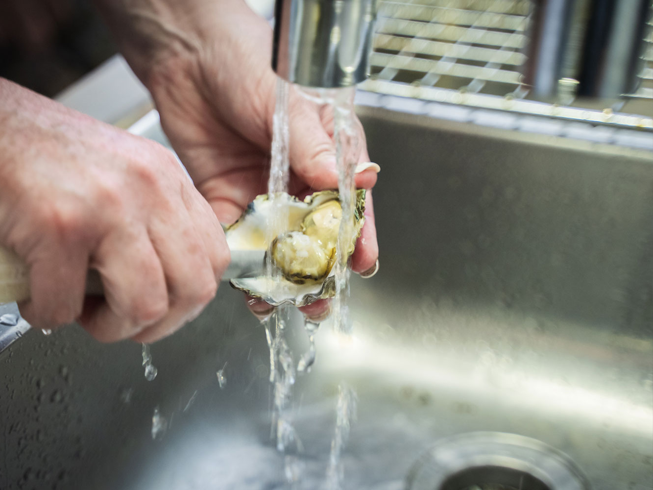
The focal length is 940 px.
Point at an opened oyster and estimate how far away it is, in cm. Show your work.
Pixel: (295, 245)
Endpoints: (238, 288), (363, 189)
Size in pixels = √((363 − 238)² + (288 − 189)²) = 159 px
Physical size ≈ 7.5 cm
Depth = focal length × physical size / size in pixels = 940 × 7.5 / 159 = 44.3 cm
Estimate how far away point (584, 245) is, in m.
0.511
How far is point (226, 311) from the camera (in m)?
0.514
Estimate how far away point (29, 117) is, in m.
0.324
